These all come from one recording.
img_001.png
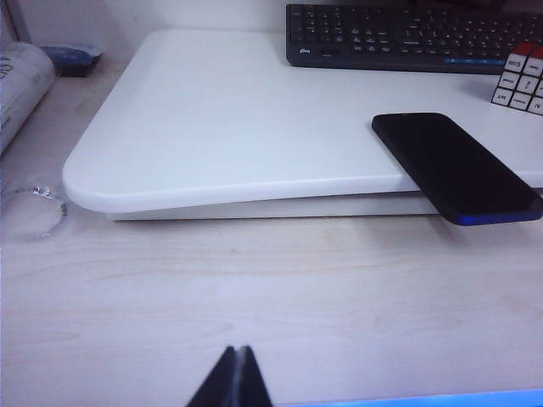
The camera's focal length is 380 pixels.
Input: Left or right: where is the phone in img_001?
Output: Right.
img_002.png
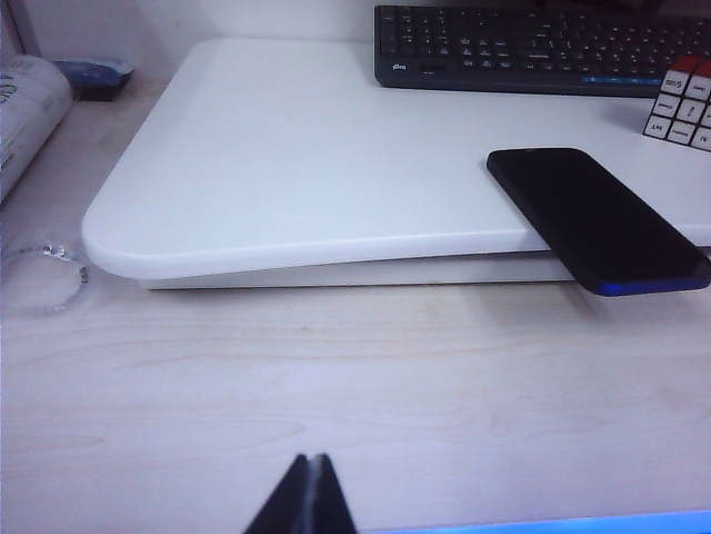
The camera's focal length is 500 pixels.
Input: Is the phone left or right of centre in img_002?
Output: Right.
